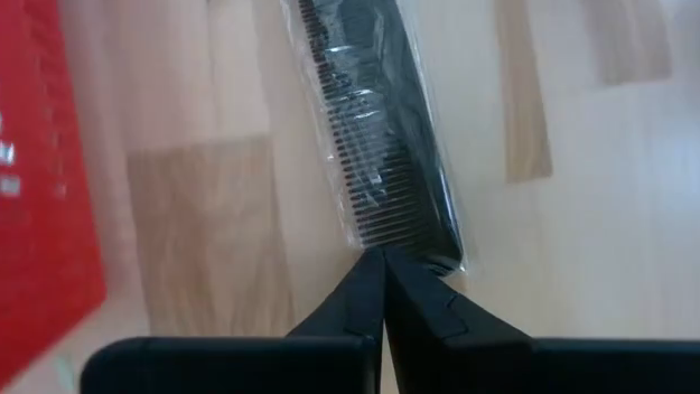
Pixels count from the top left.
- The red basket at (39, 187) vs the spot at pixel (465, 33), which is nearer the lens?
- The red basket at (39, 187).
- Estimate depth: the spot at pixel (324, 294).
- 11.3 cm.
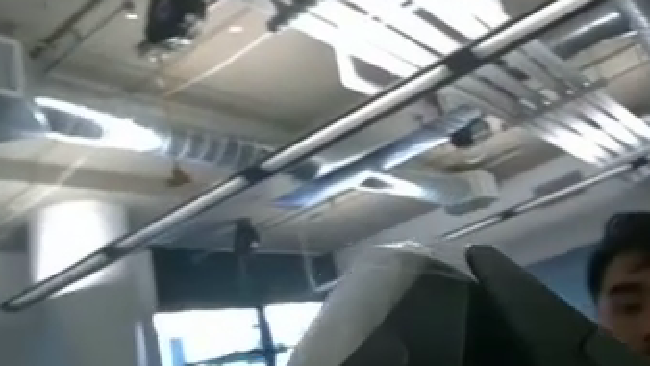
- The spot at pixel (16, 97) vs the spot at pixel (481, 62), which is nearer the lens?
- The spot at pixel (481, 62).
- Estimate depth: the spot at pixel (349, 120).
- 275.6 cm.
